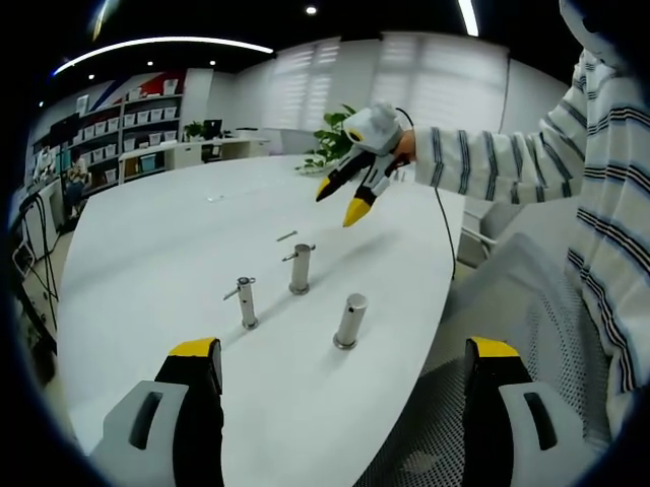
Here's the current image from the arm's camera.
> which one closer to camera, the surface at column 255, row 260 or the surface at column 356, row 336?
surface at column 356, row 336
> Roughly how far is the surface at column 255, row 260 from the striped sleeve at column 488, row 162 in the actual scene (cm)? Just the number.
39.9
> in the picture how much farther away the surface at column 324, row 250 is than the striped sleeve at column 488, row 162
(in cm) Just the number.
12.2
